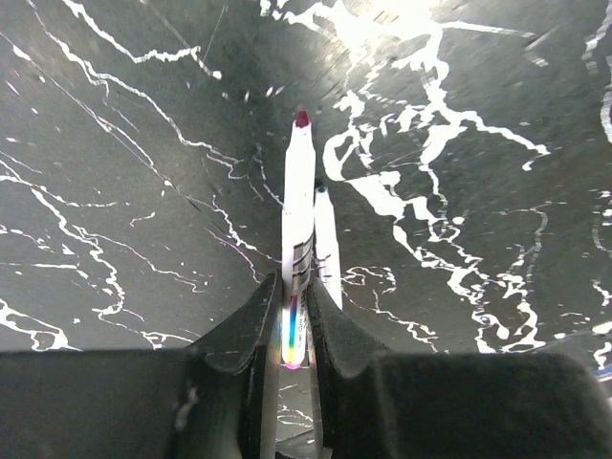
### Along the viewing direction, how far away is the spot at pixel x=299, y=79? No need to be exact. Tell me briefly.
Somewhere near 12 cm.

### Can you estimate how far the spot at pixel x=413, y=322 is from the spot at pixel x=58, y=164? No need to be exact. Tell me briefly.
Roughly 19 cm.

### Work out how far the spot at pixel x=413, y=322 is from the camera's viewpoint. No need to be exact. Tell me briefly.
I'd estimate 22 cm.

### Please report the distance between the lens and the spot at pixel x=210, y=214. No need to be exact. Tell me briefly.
Close to 16 cm.

